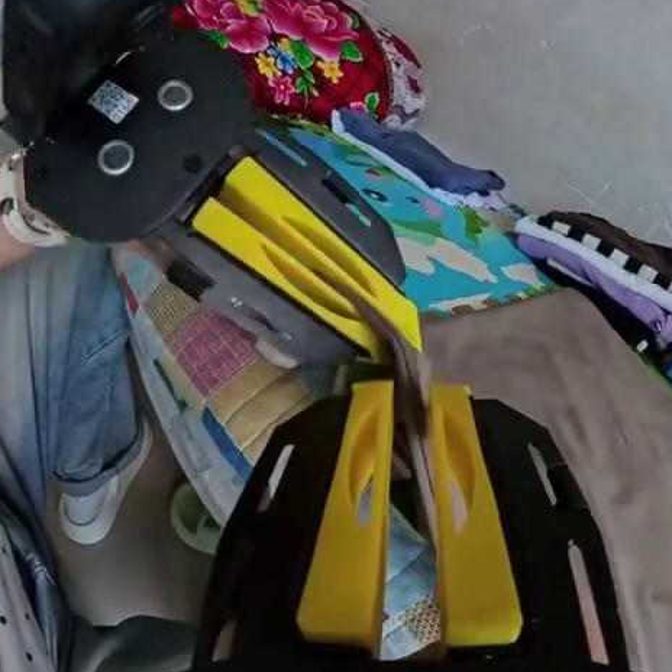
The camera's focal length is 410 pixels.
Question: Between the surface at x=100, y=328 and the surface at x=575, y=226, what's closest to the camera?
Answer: the surface at x=100, y=328

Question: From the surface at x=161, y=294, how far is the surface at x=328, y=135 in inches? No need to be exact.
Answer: 37 inches

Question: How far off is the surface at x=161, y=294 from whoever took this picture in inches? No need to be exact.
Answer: 21 inches

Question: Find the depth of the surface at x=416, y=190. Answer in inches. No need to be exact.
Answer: 45 inches

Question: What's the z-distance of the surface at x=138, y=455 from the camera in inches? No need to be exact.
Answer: 38 inches

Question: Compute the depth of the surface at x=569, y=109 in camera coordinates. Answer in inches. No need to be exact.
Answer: 50 inches

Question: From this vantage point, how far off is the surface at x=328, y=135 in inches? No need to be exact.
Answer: 49 inches

